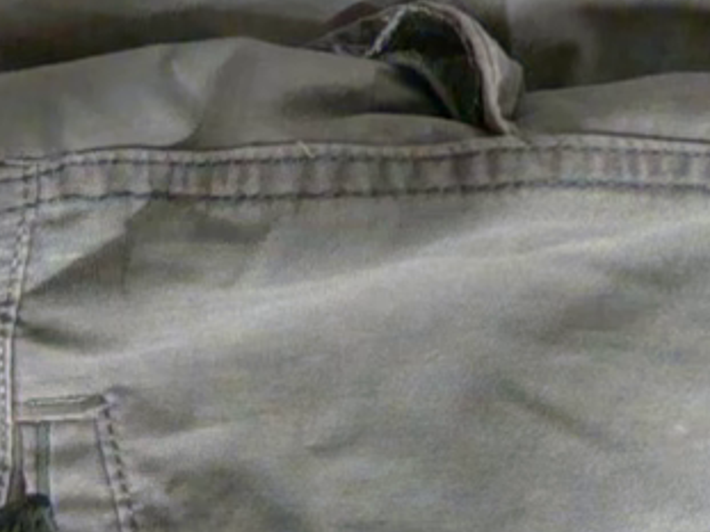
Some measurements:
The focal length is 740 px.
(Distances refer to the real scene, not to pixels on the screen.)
| the spot at pixel (304, 74) to the spot at pixel (149, 215) straight line | 4.6 centimetres. |
| the spot at pixel (204, 19) depth value | 17.5 centimetres. |
| range to the spot at pixel (268, 3) | 17.5 centimetres. |
| measured depth of the spot at pixel (252, 10) | 17.6 centimetres. |
| depth at the spot at pixel (149, 215) | 16.3 centimetres. |
| the spot at pixel (603, 30) distance from lens | 18.6 centimetres. |
| the spot at pixel (277, 21) depth value | 17.7 centimetres. |
